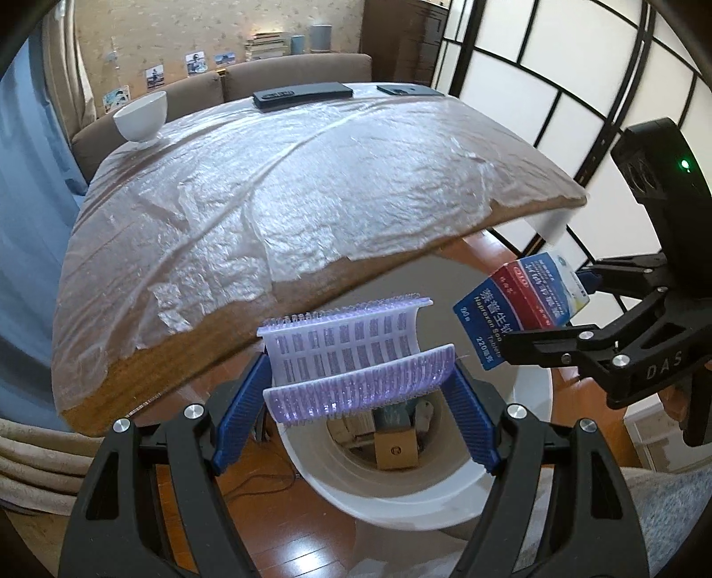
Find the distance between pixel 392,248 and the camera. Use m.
0.184 m from the camera.

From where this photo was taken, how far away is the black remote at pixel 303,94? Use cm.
The camera is 32.9 cm from the black remote at pixel 303,94.

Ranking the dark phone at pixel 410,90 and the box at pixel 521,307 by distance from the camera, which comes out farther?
That's the dark phone.

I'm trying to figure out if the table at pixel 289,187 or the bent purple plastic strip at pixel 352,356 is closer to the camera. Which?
The bent purple plastic strip, it seems.

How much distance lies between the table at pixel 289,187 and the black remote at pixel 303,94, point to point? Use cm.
Just about 23.8 cm.

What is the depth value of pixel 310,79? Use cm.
Roughly 124.7 cm from the viewpoint.

